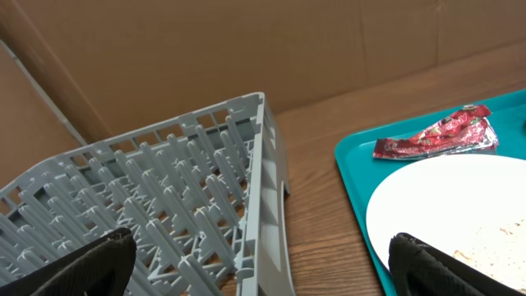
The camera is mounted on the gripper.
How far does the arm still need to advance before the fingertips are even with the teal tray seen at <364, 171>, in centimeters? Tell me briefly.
Close to 23.7 centimetres.

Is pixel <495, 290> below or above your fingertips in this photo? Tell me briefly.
In the photo, pixel <495, 290> is below the fingertips.

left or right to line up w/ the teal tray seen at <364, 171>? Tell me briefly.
Going by the photo, right.

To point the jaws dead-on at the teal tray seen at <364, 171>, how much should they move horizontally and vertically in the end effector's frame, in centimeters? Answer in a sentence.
It's 13.5 centimetres right and 11.3 centimetres down in the gripper's frame.

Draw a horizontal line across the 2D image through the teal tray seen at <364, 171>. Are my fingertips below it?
Yes.

